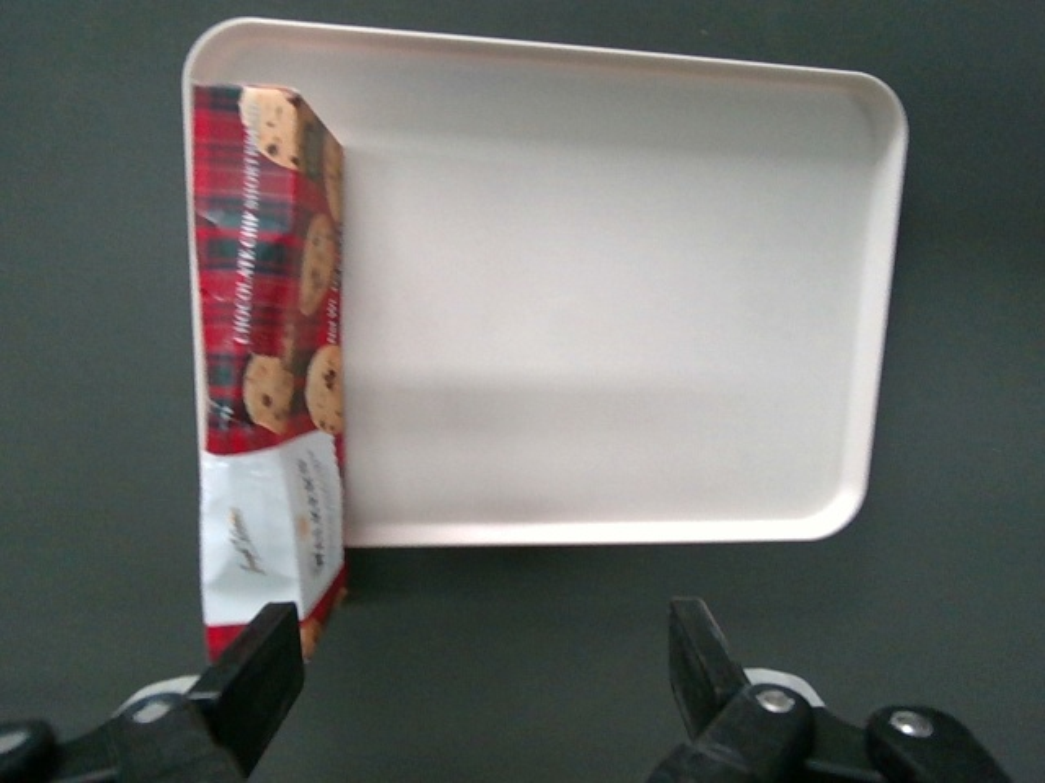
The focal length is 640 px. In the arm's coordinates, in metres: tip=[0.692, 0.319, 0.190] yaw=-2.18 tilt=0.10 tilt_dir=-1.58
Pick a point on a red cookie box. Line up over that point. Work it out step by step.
Red cookie box: at (268, 351)
Going straight down, the gripper lands at: (474, 457)
Offset right in the image ≈ -0.077 m
Offset up in the image ≈ 0.063 m
Image right, in the arm's axes = (cos(yaw), sin(yaw)) = (cos(-2.18), sin(-2.18)) = (-0.572, -0.820)
Image up, in the arm's axes = (-sin(yaw), cos(yaw)) = (0.820, -0.572)
Move = offset right * image right + offset up * image up = -0.077 * (-0.572, -0.820) + 0.063 * (0.820, -0.572) = (0.096, 0.027) m
Target = tip + move = (0.692, 0.319) + (0.096, 0.027) = (0.788, 0.346) m
Distance to move = sqrt(0.096^2 + 0.027^2) = 0.100 m
Lined up already (within 0.02 m)? 0.100 >= 0.02, so no
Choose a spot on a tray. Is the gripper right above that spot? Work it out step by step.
Tray: at (653, 312)
Going straight down, the gripper lands at: (474, 457)
Offset right in the image ≈ 0.102 m
Offset up in the image ≈ 0.080 m
Image right, in the arm's axes = (cos(yaw), sin(yaw)) = (cos(-2.18), sin(-2.18)) = (-0.572, -0.820)
Image up, in the arm's axes = (-sin(yaw), cos(yaw)) = (0.820, -0.572)
Move = offset right * image right + offset up * image up = 0.102 * (-0.572, -0.820) + 0.080 * (0.820, -0.572) = (0.007, -0.129) m
Target = tip + move = (0.692, 0.319) + (0.007, -0.129) = (0.699, 0.190) m
Distance to move = sqrt(0.007^2 + (-0.129)^2) = 0.129 m
Lined up (within 0.02 m)? 0.129 >= 0.02, so no
